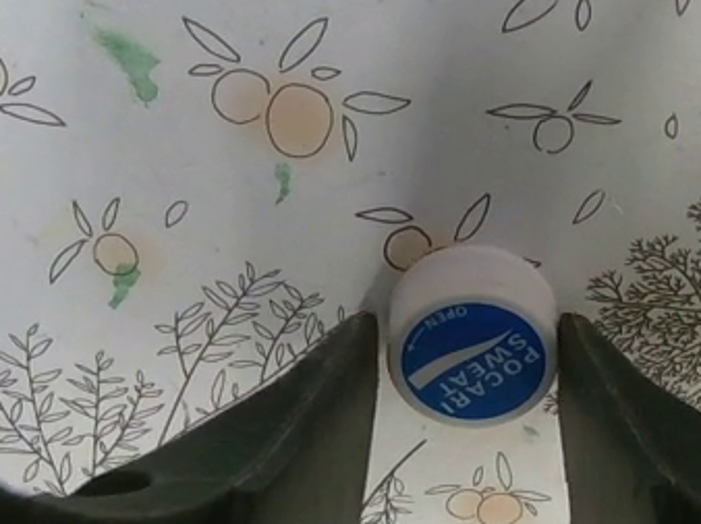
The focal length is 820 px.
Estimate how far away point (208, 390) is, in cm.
15.9
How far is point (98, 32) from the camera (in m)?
0.126
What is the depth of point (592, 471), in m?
0.102
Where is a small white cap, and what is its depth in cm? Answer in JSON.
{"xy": [469, 353], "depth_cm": 13.8}
